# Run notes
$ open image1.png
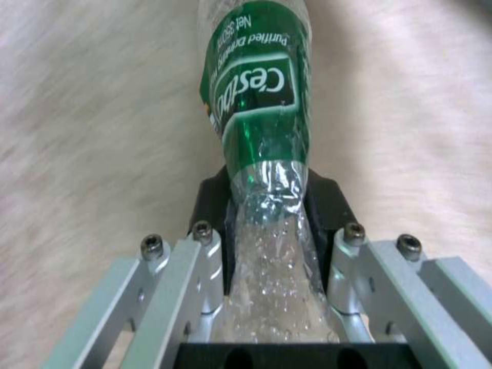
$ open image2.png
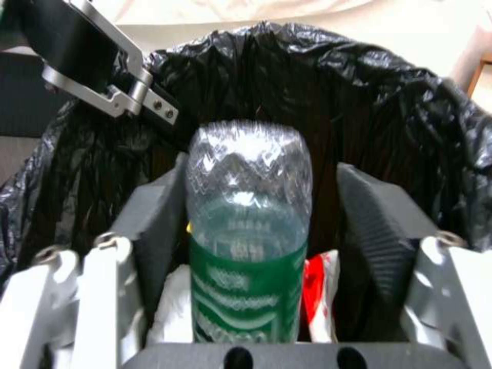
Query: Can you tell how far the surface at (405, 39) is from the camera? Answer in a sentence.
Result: The z-distance from the camera to the surface at (405, 39) is 55.7 centimeters.
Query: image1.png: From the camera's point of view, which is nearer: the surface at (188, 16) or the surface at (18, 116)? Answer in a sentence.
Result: Of the surface at (188, 16) and the surface at (18, 116), the one in front from the camera's view is the surface at (18, 116).
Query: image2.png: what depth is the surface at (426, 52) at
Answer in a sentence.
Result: From the lens, the surface at (426, 52) is about 57.3 centimeters away.
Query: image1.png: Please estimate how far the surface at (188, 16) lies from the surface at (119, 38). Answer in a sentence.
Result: Measured in 3D, the distance from the surface at (188, 16) to the surface at (119, 38) is 6.3 centimeters.
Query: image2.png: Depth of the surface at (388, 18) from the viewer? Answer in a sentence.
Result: The depth of the surface at (388, 18) is 53.1 centimeters.
